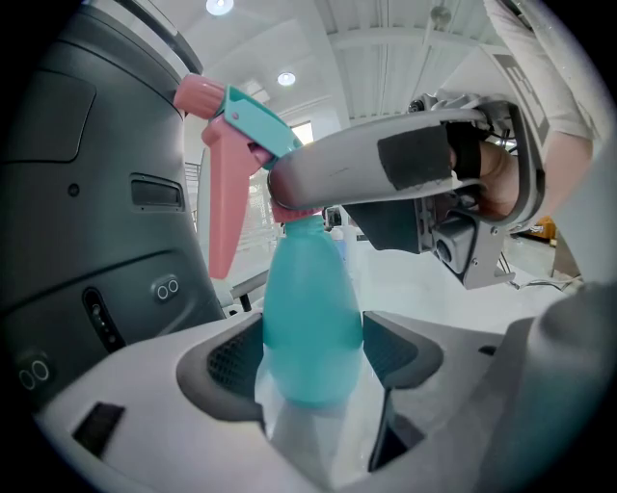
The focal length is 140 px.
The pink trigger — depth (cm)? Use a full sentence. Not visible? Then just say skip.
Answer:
Judging by eye, the pink trigger is 5.3 centimetres from the camera.
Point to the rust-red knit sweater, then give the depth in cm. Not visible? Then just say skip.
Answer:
skip
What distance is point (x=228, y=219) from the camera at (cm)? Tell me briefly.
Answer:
From the lens, point (x=228, y=219) is about 5.7 centimetres away.
